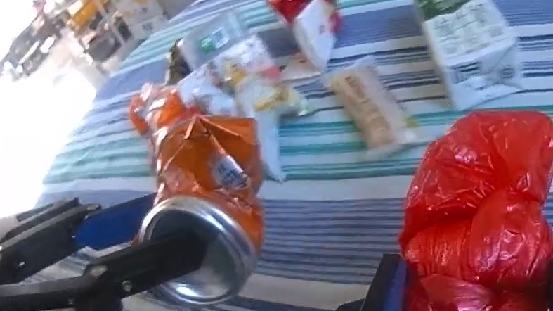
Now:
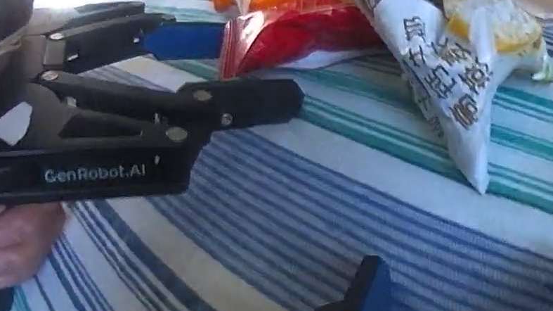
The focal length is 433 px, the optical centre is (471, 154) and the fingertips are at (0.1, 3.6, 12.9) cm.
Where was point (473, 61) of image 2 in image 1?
[247, 119]
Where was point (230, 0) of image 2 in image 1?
[146, 126]
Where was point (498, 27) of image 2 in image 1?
[254, 100]
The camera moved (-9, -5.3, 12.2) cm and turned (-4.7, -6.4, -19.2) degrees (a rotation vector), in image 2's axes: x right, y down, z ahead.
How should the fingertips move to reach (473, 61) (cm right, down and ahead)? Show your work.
Same point in image 1: (247, 119)
Lens distortion: too large to triangulate
Depth ~ 12.7 cm
Right of the camera = (x - centre x) * depth / focal length = (473 - 471) * 12.7 / 433 = 0.1 cm
Down from the camera = (y - centre y) * depth / focal length = (61 - 154) * 12.7 / 433 = -2.7 cm
From the fingertips = (right, down, depth) - fingertips = (0.1, -2.7, 12.7) - (0.1, 3.6, 12.9) = (0.0, -6.3, -0.2) cm
Between the fingers? no
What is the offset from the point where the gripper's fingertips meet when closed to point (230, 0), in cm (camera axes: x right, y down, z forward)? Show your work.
Same point in image 1: (146, 126)
Lens distortion: too large to triangulate
Depth ~ 21.5 cm
Right of the camera ~ -14.2 cm
Down from the camera ~ -9.1 cm
From the fingertips = (right, down, depth) - fingertips = (-14.2, -9.1, 21.5) - (0.1, 3.6, 12.9) = (-14.3, -12.7, 8.6) cm
Between the fingers? no
